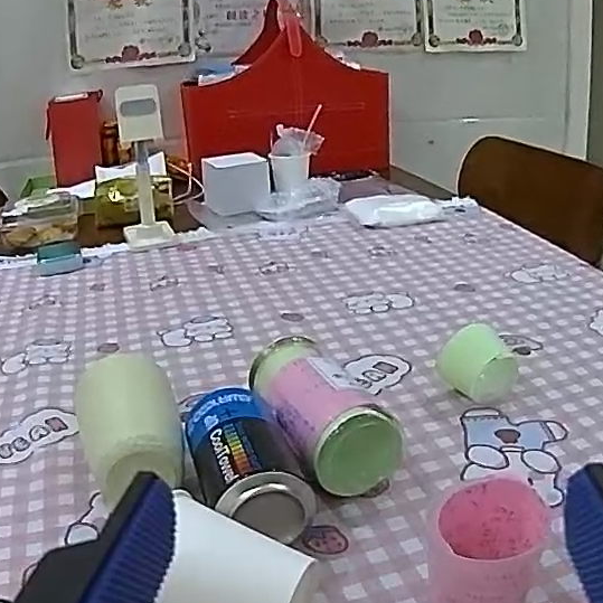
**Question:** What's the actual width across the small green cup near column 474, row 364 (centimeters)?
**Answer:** Side to side, the width of the small green cup near column 474, row 364 is about 6.9 centimeters.

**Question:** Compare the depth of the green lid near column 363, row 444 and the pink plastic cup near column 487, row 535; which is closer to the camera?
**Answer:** Of the green lid near column 363, row 444 and the pink plastic cup near column 487, row 535, the shallower in depth is the pink plastic cup.

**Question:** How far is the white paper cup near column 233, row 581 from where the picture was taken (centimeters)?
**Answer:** Measured from the camera, the white paper cup near column 233, row 581 is 32.5 centimeters away.

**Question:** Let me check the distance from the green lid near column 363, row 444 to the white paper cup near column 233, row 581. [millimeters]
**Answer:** Measured point to point, the green lid near column 363, row 444 and the white paper cup near column 233, row 581 are 151 millimeters apart.

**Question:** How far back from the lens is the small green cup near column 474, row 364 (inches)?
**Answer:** The distance from the camera to the small green cup near column 474, row 364 is 21.9 inches.

